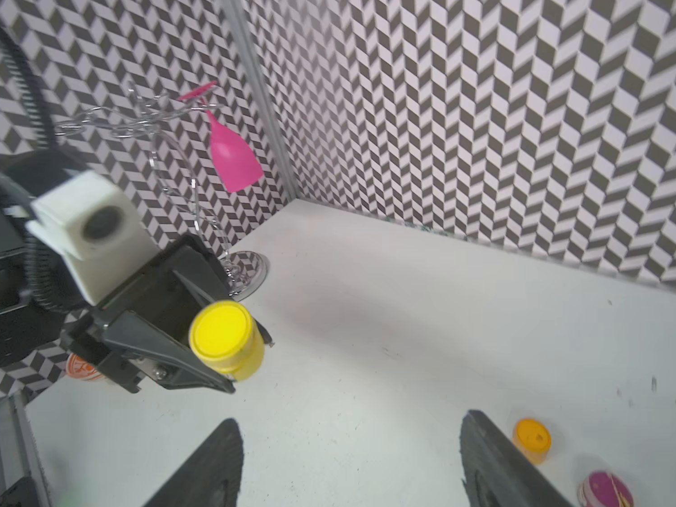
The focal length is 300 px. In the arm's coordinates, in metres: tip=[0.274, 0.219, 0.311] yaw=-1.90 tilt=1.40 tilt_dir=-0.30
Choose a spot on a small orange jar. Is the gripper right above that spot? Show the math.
Small orange jar: pixel (531, 438)
Going straight down, the gripper lands: below the picture
Offset right in the picture ≈ 0.163 m
Offset up in the picture ≈ 0.107 m
Picture right, in the arm's axes = (cos(yaw), sin(yaw)) = (cos(-1.90), sin(-1.90)) = (-0.323, -0.946)
Picture up, in the arm's axes = (-sin(yaw), cos(yaw)) = (0.946, -0.323)
Move = offset right * picture right + offset up * picture up = 0.163 * (-0.323, -0.946) + 0.107 * (0.946, -0.323) = (0.049, -0.189) m
New position = tip + move = (0.274, 0.219) + (0.049, -0.189) = (0.323, 0.030) m
Length of the move = sqrt(0.049^2 + (-0.189)^2) = 0.195 m
Lined up (within 0.02 m)? 0.195 >= 0.02, so no
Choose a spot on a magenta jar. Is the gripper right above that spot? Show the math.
Magenta jar: pixel (604, 494)
Going straight down, the gripper lands: below the picture
Offset right in the picture ≈ 0.203 m
Offset up in the picture ≈ 0.057 m
Picture right, in the arm's axes = (cos(yaw), sin(yaw)) = (cos(-1.90), sin(-1.90)) = (-0.323, -0.946)
Picture up, in the arm's axes = (-sin(yaw), cos(yaw)) = (0.946, -0.323)
Move = offset right * picture right + offset up * picture up = 0.203 * (-0.323, -0.946) + 0.057 * (0.946, -0.323) = (-0.012, -0.210) m
New position = tip + move = (0.274, 0.219) + (-0.012, -0.210) = (0.262, 0.009) m
Length of the move = sqrt((-0.012)^2 + (-0.210)^2) = 0.210 m
Lined up (within 0.02 m)? 0.210 >= 0.02, so no
